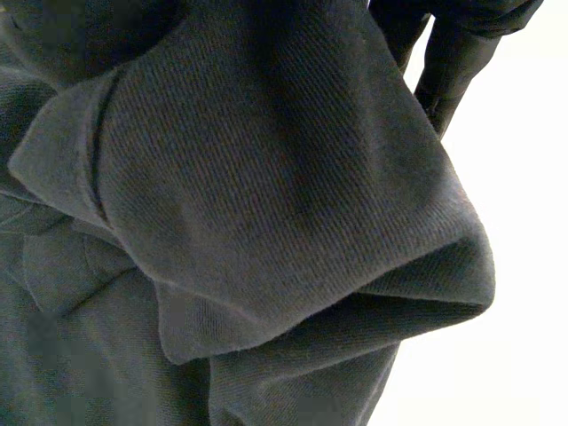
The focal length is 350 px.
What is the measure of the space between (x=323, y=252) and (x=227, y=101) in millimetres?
34

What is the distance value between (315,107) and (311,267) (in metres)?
0.031

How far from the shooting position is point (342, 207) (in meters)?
0.066

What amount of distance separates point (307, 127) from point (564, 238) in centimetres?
67.1

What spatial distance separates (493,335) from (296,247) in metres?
0.556

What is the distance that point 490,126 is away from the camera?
60.5 cm

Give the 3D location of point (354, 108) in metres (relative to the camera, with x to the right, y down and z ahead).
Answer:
(0.014, -0.019, 0.067)

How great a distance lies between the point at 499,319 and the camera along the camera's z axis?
1.669 feet

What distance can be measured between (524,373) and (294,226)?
0.586 meters

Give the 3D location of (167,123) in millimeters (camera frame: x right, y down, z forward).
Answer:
(-22, -16, 66)

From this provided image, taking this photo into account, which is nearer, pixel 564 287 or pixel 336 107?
pixel 336 107

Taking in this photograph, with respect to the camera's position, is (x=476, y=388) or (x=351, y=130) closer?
(x=351, y=130)

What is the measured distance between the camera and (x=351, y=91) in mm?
67

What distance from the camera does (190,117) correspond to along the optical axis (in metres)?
0.066

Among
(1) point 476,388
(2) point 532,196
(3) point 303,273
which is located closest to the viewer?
(3) point 303,273

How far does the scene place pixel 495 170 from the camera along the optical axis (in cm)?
58.9

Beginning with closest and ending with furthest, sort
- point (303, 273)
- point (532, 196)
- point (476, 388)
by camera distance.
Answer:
point (303, 273), point (476, 388), point (532, 196)

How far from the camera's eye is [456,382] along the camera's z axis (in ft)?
1.540

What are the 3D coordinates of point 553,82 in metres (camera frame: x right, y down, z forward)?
(0.474, -0.221, 0.603)

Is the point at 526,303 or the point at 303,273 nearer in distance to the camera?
the point at 303,273

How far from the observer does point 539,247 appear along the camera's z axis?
552 mm

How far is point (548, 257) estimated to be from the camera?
1.796 ft

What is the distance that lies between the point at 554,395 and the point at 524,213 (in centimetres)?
26.7
